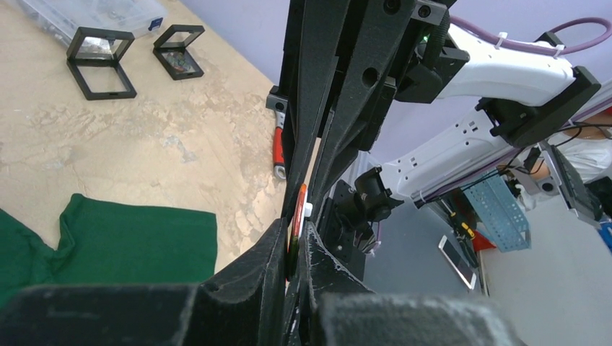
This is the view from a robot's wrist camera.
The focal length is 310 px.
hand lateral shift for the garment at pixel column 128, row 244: 21.4 centimeters left
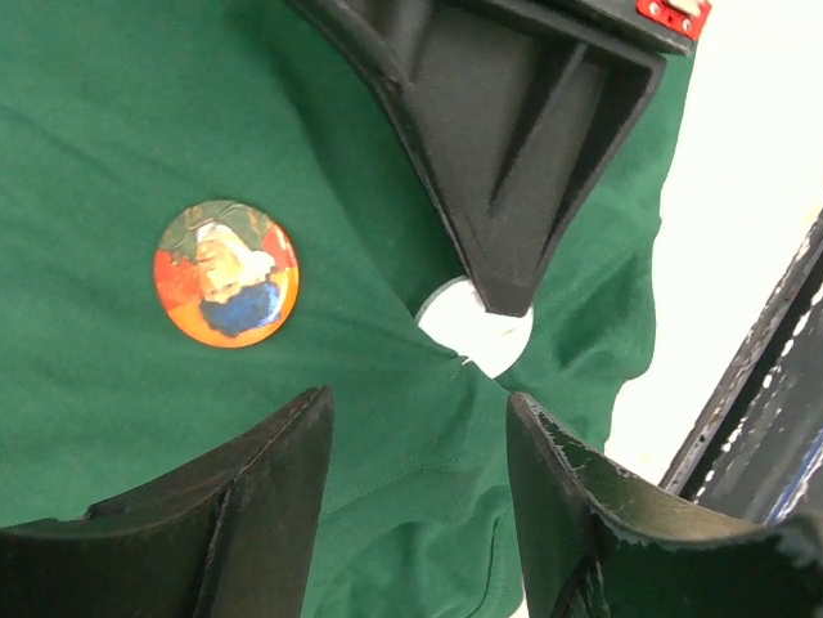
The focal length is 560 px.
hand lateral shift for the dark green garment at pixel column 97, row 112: 9.5 centimeters left
